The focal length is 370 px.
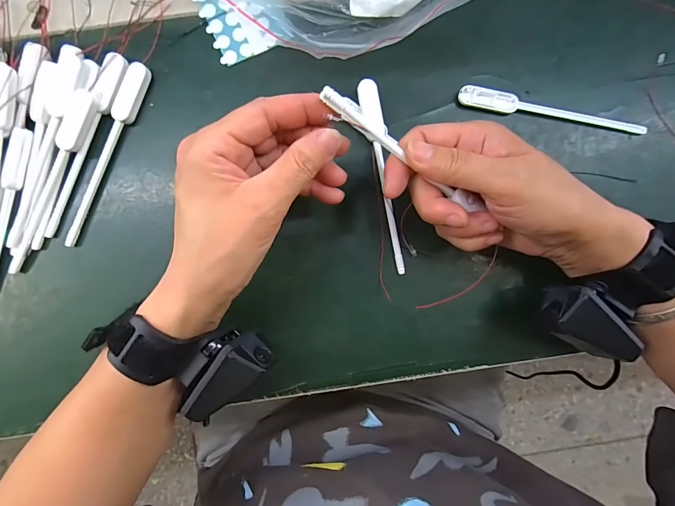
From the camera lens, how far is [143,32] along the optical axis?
0.283 metres

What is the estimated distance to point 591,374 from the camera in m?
0.998

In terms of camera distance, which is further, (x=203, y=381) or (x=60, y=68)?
(x=60, y=68)

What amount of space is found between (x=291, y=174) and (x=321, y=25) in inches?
5.77

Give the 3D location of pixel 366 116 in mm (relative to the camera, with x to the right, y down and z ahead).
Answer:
(21, -102, 276)

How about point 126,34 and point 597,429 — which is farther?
point 597,429

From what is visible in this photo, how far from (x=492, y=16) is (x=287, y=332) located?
288 mm

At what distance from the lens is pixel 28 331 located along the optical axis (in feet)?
0.929

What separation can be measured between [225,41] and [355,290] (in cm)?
21.7

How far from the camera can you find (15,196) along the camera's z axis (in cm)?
27.4

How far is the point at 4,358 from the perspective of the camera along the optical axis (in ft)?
0.917

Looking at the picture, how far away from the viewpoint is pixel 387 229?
284 millimetres

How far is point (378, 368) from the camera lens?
28.5 centimetres

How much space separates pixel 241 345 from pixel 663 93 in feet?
1.186

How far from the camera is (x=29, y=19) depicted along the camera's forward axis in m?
0.281

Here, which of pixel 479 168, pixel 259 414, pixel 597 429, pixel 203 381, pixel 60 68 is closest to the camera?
pixel 479 168

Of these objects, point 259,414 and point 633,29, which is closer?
point 633,29

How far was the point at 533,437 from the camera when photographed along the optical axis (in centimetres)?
100.3

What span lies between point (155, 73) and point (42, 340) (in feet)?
0.731

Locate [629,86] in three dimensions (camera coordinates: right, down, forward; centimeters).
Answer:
(22.5, -12.9, 28.6)

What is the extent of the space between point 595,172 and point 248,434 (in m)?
0.432

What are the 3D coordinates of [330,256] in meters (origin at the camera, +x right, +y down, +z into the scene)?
(-0.006, 0.003, 0.286)

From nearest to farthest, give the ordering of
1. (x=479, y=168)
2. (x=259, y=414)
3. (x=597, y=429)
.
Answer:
(x=479, y=168) → (x=259, y=414) → (x=597, y=429)
